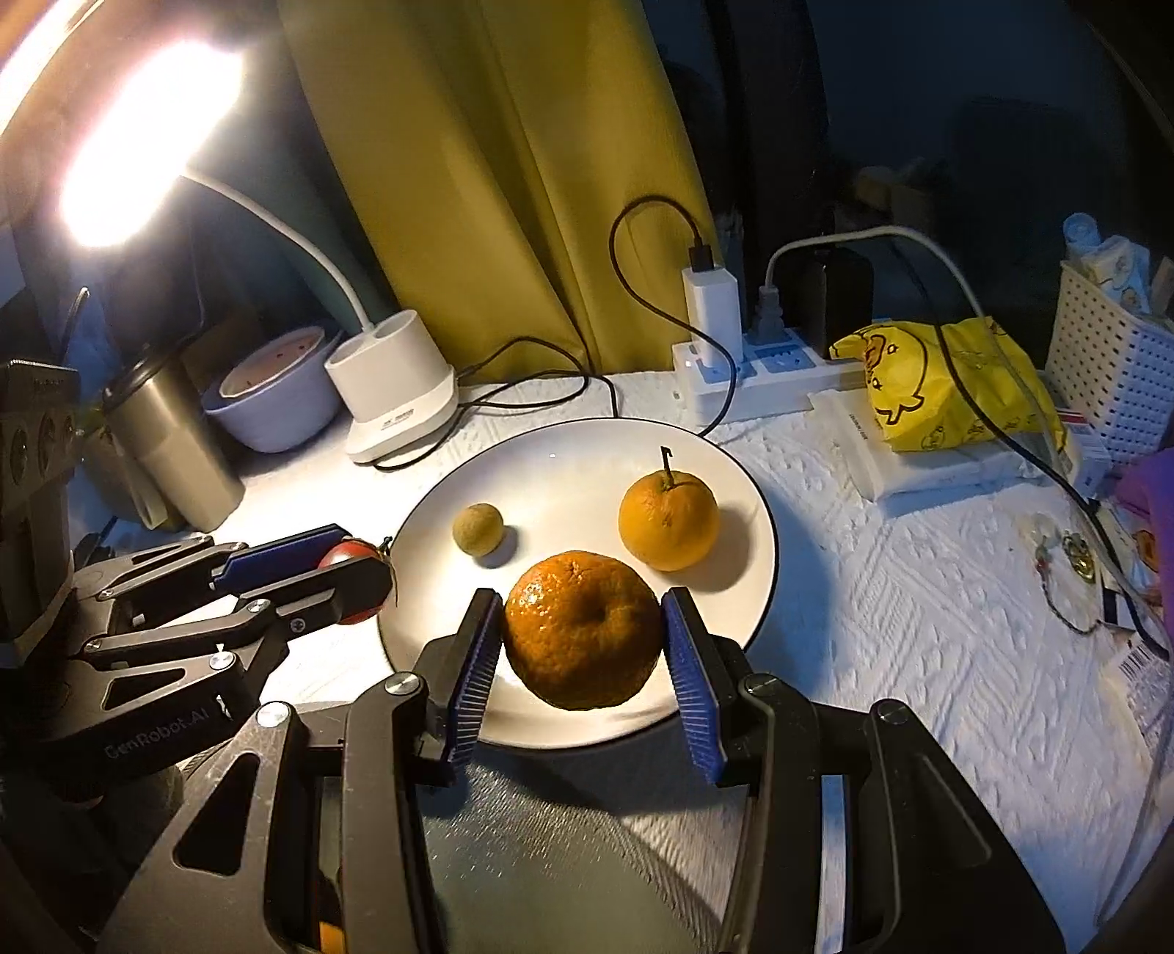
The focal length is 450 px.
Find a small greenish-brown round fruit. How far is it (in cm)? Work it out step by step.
Location: (478, 528)
Opposite edges: (459, 549), (498, 510)
Size in the image = sqrt((498 - 459)^2 + (549 - 510)^2) = 55 px
Physical size: about 2.8 cm
Depth = focal length * physical size / size in the image = 450 * 2.8 / 55 = 22.9 cm
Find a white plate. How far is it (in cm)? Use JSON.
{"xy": [573, 470], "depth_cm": 24.9}
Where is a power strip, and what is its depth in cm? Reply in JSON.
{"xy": [756, 366], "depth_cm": 26.7}
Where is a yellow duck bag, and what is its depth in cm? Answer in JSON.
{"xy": [926, 398], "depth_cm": 17.1}
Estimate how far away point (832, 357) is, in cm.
23.2
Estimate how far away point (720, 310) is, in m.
0.250
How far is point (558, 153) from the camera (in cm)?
23.0
